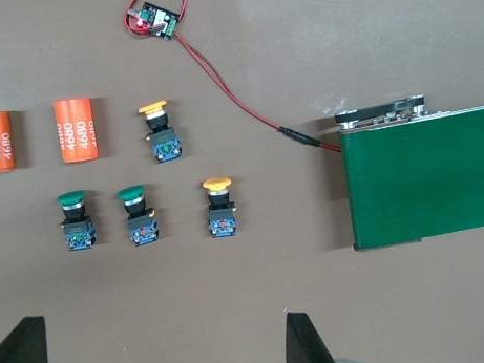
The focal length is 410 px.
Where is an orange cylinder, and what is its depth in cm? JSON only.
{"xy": [76, 128], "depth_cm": 52.4}
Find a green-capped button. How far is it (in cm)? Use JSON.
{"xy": [129, 194], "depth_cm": 55.0}
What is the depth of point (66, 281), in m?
0.600
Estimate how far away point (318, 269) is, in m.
0.594
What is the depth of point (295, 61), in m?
0.547
